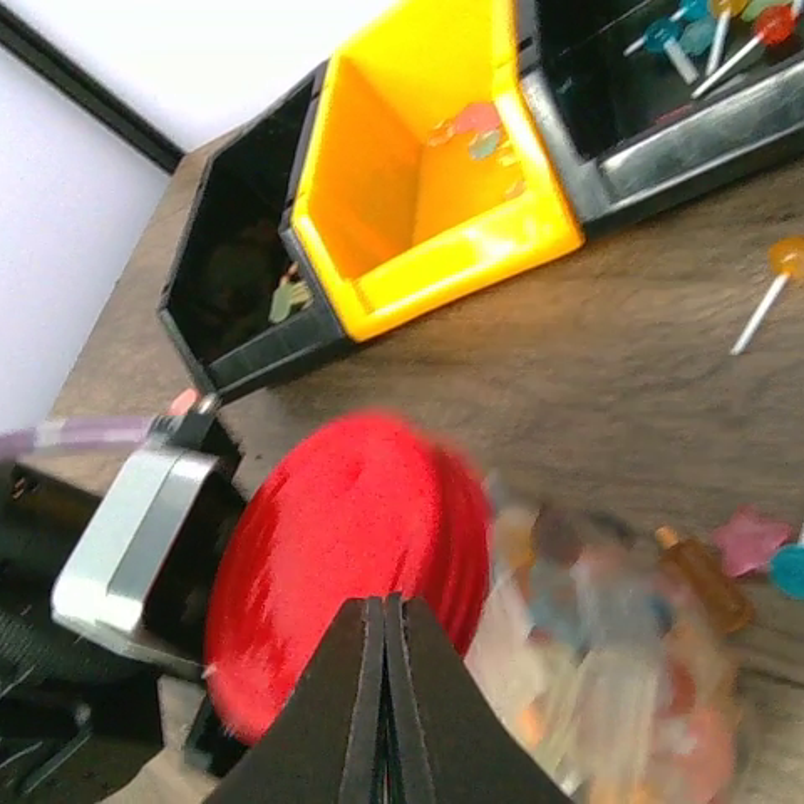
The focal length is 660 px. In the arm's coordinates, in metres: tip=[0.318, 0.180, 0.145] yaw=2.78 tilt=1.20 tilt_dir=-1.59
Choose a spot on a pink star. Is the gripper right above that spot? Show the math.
Pink star: at (749, 540)
Where the gripper would land: (605, 717)
Offset right in the picture ≈ 0.029 m
Offset up in the picture ≈ 0.054 m
Picture right, in the arm's axes = (cos(yaw), sin(yaw)) = (cos(2.78), sin(2.78)) = (-0.935, 0.354)
Picture up, in the arm's axes = (-sin(yaw), cos(yaw)) = (-0.354, -0.935)
Move = offset right × picture right + offset up × picture up = 0.029 × (-0.935, 0.354) + 0.054 × (-0.354, -0.935) = (-0.046, -0.040) m
New position = tip + move = (0.318, 0.180) + (-0.046, -0.040) = (0.272, 0.140) m
Distance to move = √((-0.046)² + (-0.040)²) = 0.061 m
Lined up (within 0.02 m)? 0.061 ≥ 0.02, so no
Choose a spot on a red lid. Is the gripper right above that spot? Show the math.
Red lid: at (369, 510)
Where the gripper would land: (605, 717)
Offset right in the picture ≈ -0.010 m
Offset up in the picture ≈ 0.027 m
Picture right, in the arm's axes = (cos(yaw), sin(yaw)) = (cos(2.78), sin(2.78)) = (-0.935, 0.354)
Picture up, in the arm's axes = (-sin(yaw), cos(yaw)) = (-0.354, -0.935)
Move = offset right × picture right + offset up × picture up = -0.010 × (-0.935, 0.354) + 0.027 × (-0.354, -0.935) = (0.000, -0.029) m
New position = tip + move = (0.318, 0.180) + (0.000, -0.029) = (0.318, 0.151) m
Distance to move = √(0.000² + (-0.029)²) = 0.029 m
Lined up (within 0.02 m)? 0.029 ≥ 0.02, so no
